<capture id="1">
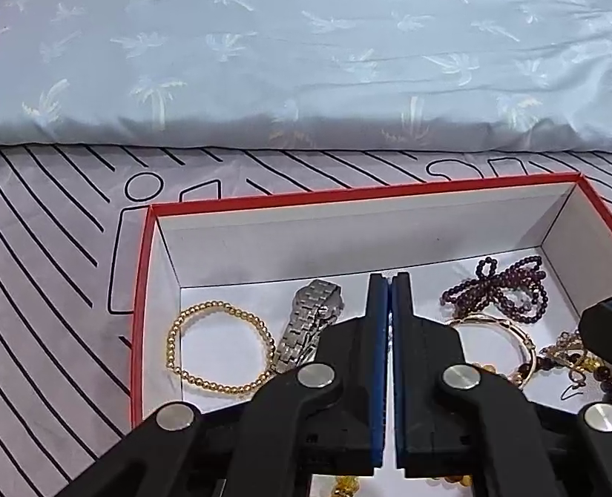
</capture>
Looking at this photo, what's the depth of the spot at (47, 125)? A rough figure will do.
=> 0.28 m
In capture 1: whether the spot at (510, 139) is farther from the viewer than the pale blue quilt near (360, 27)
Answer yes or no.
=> no
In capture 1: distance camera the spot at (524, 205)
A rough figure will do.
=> 0.23 m
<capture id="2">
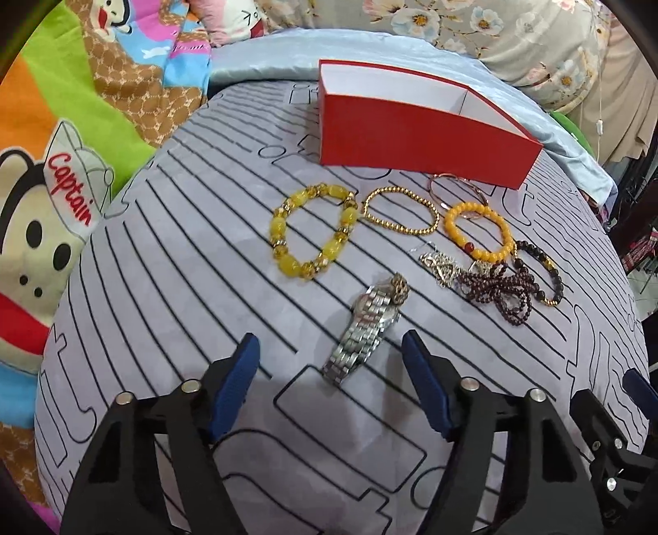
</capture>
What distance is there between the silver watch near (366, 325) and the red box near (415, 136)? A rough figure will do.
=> 0.16 m
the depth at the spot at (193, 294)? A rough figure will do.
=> 0.13 m
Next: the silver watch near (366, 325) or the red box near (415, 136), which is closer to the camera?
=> the silver watch
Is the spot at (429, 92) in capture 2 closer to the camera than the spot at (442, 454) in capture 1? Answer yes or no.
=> no
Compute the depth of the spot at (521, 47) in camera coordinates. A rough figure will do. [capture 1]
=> 0.37 m
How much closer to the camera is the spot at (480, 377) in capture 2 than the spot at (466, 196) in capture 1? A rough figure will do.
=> 0.10 m
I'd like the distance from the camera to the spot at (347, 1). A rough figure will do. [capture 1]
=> 0.40 m
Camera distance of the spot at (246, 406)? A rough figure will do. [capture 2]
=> 0.10 m
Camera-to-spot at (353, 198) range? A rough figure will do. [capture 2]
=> 0.18 m
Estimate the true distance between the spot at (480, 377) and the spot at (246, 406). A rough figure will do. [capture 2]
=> 0.13 m
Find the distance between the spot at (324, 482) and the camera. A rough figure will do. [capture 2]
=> 0.08 m
